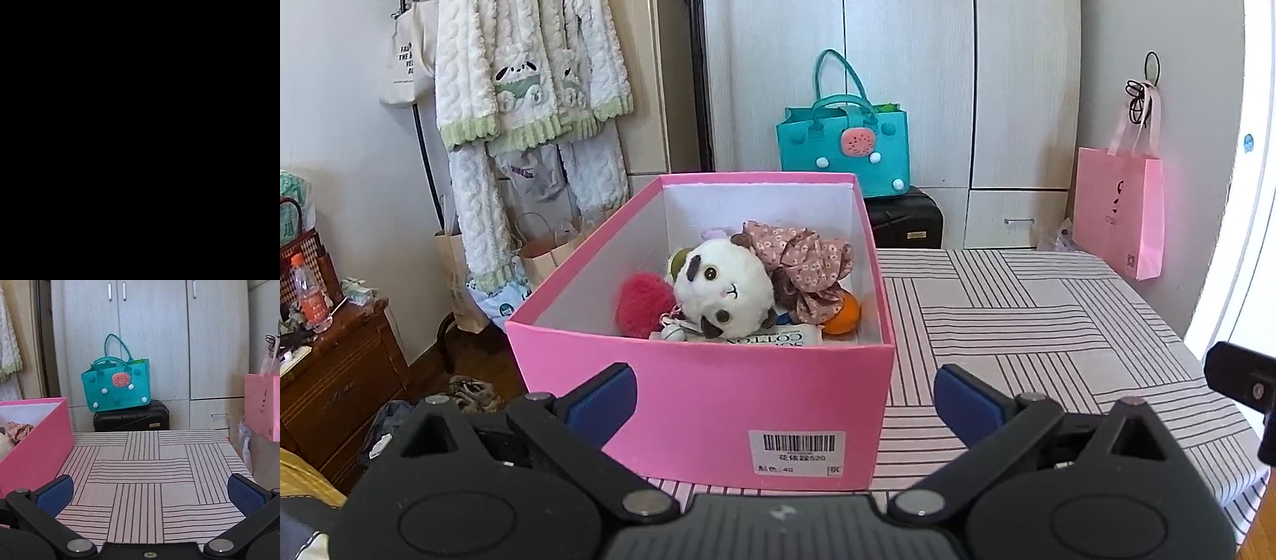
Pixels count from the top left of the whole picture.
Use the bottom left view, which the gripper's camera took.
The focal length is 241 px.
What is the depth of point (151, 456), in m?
0.470
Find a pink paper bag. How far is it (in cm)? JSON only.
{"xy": [267, 409], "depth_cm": 90.3}
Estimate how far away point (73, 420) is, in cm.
131.2
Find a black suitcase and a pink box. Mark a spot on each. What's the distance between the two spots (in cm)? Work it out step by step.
Black suitcase: pixel (131, 418), depth ≈ 108.5 cm
Pink box: pixel (30, 454), depth ≈ 31.3 cm
Offset in the image plane ≈ 11.1 cm
Depth offset = 108.5 − 31.3 = 77.2 cm
Total distance = √(offset in the image plane² + depth offset²) = √(11.1² + 77.2²) = 78.0 cm
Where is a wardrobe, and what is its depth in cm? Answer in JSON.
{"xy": [149, 306], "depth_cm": 111.3}
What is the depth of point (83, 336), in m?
1.150
